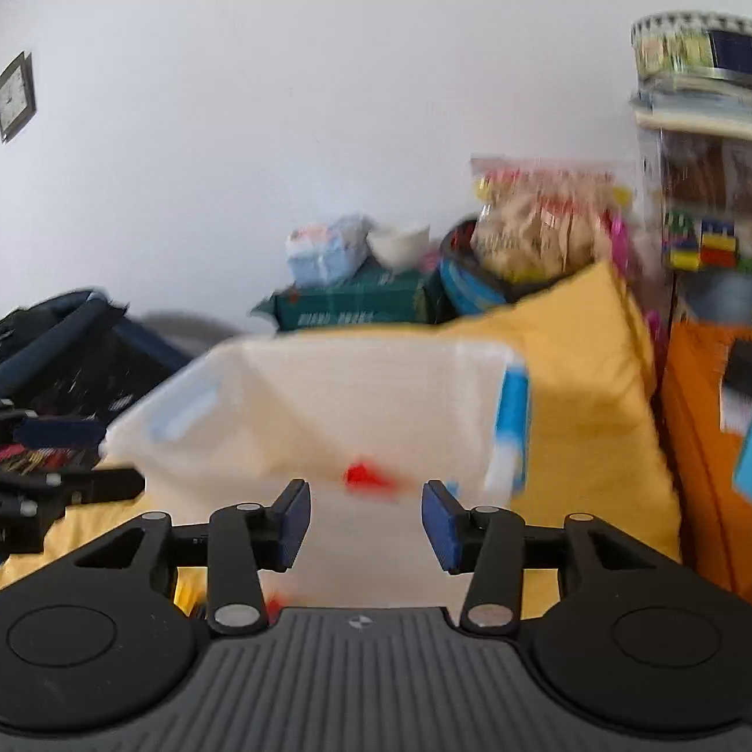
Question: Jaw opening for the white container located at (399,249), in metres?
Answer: 0.091 m wide.

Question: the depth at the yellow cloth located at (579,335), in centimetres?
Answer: 43.7 cm, roughly.

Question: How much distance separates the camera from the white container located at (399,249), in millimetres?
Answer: That's 647 mm.

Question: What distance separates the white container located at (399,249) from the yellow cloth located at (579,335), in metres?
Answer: I'd say 0.323 m.

